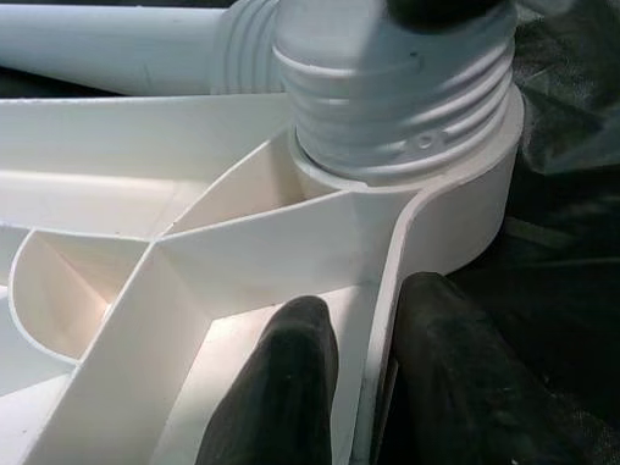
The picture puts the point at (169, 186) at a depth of 16.5 centimeters.
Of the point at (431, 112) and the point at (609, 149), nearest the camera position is the point at (431, 112).
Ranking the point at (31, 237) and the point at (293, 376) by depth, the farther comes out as the point at (31, 237).
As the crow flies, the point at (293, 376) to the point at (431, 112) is 4.8 centimeters.
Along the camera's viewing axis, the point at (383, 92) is 7.8 centimeters out.
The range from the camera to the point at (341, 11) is 7.4 centimeters.
